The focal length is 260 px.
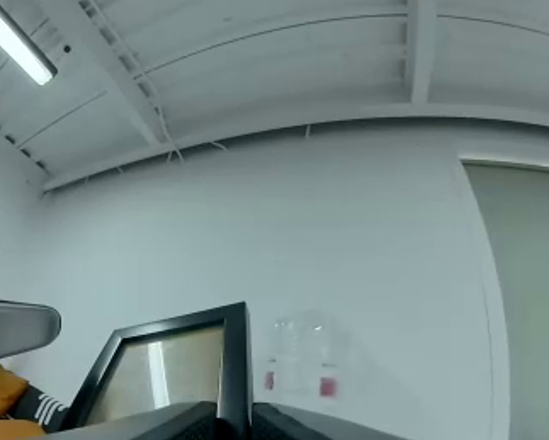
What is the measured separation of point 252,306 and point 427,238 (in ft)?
3.039

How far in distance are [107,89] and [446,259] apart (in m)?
2.278

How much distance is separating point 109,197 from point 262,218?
152.3 centimetres

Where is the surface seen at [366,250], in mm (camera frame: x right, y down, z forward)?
(450, 138, 1248)

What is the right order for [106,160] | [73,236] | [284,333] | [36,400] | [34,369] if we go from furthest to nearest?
[106,160] → [73,236] → [34,369] → [36,400] → [284,333]

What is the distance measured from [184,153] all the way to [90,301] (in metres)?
1.381

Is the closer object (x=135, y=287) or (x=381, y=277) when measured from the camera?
(x=381, y=277)

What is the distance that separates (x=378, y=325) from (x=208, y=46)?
6.158ft

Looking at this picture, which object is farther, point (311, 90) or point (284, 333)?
point (311, 90)

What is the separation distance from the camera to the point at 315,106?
1.747 meters

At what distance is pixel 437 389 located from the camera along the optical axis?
0.824 meters

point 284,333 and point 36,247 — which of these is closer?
point 284,333

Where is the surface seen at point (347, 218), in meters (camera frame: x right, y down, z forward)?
(0.385, -0.015, 1.378)

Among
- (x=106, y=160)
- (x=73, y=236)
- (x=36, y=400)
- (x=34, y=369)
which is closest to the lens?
(x=36, y=400)

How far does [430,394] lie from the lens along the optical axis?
81.9 cm

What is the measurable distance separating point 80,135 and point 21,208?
118.5 cm

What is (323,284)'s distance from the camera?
119.3 cm

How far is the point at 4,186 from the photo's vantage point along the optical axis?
1986mm

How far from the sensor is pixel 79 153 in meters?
2.299

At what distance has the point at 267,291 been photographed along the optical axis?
123.5 centimetres

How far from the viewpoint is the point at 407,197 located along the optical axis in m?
1.372

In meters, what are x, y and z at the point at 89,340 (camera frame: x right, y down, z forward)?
(-1.197, 0.741, 1.279)

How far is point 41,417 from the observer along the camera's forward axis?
36.35 inches
